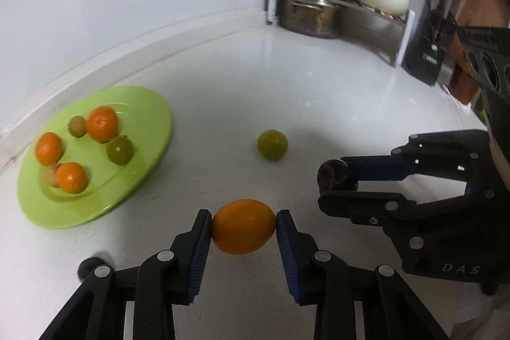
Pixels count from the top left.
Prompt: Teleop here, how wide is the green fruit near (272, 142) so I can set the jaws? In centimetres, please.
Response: Approximately 2.9 centimetres.

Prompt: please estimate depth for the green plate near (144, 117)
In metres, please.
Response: Approximately 0.231 metres.

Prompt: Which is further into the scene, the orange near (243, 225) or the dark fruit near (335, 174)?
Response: The dark fruit.

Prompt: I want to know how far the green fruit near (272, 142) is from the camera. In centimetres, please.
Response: Approximately 19.5 centimetres.

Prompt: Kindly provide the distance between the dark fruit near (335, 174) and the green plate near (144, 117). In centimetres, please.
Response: Approximately 20.9 centimetres.

